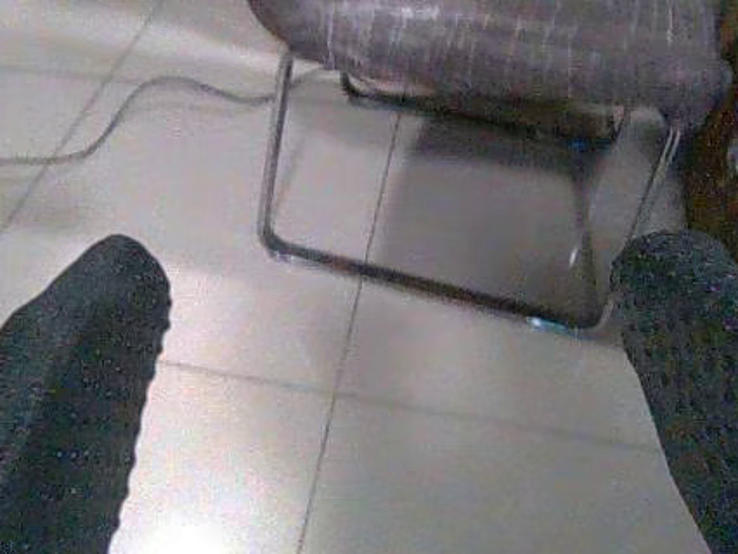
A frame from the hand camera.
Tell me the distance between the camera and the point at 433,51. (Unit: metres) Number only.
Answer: 0.640
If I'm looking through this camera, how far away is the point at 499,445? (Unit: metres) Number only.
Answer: 0.835
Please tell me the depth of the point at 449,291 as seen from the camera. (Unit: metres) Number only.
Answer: 0.949
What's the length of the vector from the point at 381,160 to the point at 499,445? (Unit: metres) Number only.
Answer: 0.477
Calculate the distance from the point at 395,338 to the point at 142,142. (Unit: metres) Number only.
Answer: 0.540
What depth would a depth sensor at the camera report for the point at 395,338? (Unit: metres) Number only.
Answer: 0.911
